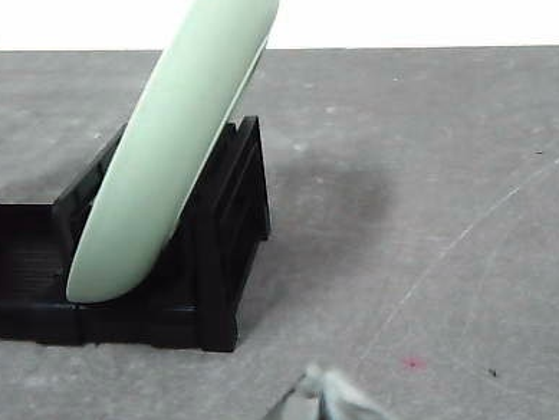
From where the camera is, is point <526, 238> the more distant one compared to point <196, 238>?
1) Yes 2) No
1)
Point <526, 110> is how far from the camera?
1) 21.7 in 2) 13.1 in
1)
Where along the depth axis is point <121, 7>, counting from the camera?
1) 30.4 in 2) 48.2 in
1)
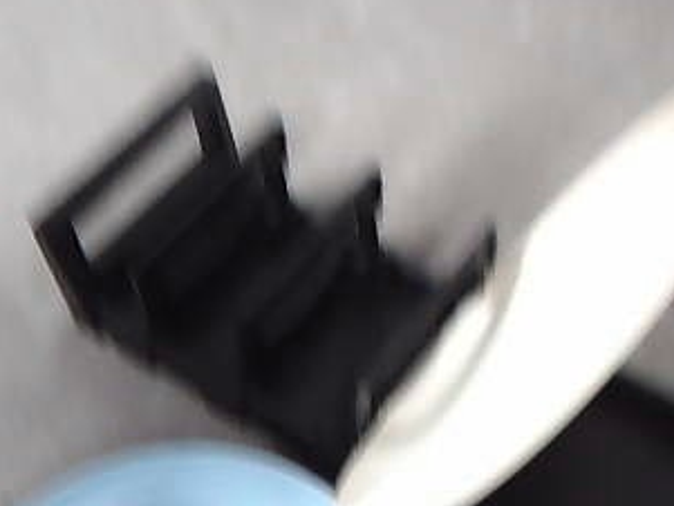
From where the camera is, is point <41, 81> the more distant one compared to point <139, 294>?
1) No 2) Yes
2)
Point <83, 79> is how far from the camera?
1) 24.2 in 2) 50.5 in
1)
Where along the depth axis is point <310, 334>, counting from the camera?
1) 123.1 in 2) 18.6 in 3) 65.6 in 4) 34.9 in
2)
